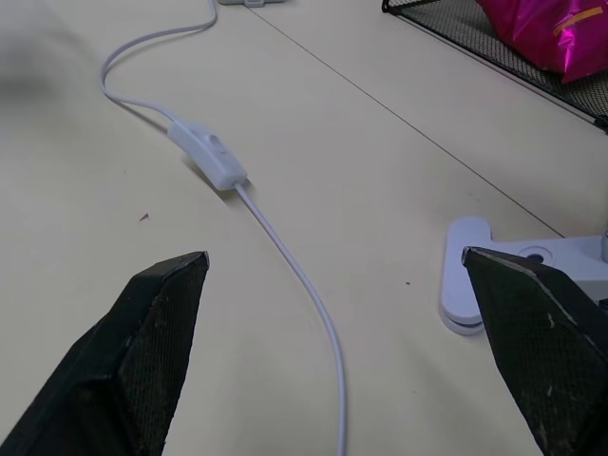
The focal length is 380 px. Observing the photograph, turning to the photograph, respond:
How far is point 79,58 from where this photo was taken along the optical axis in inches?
13.39

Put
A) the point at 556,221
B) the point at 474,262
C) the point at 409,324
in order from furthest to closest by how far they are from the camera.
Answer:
the point at 556,221 > the point at 409,324 > the point at 474,262

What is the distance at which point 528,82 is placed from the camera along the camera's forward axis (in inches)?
15.21

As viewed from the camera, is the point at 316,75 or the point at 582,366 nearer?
the point at 582,366

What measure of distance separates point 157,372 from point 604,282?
0.692 feet

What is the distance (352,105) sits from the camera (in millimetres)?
337

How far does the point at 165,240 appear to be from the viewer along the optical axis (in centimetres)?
22.4

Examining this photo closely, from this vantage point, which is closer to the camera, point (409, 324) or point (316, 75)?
point (409, 324)

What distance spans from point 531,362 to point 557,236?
0.236 m

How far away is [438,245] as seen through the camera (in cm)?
24.8

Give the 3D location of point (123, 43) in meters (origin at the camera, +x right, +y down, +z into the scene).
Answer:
(-0.171, -0.181, 0.363)

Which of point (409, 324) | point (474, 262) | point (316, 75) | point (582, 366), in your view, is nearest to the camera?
point (582, 366)

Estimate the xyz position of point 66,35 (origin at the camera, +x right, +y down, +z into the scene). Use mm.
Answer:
(-228, -189, 362)

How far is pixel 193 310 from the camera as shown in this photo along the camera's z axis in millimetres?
92

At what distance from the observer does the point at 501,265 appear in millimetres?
85

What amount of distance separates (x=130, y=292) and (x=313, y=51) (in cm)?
38.2

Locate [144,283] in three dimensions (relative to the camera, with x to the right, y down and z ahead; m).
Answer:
(-0.031, 0.011, 0.075)

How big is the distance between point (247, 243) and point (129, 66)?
0.748ft

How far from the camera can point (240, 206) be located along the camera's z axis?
0.807ft

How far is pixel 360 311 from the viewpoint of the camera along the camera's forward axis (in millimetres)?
207

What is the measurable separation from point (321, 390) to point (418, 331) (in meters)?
0.065
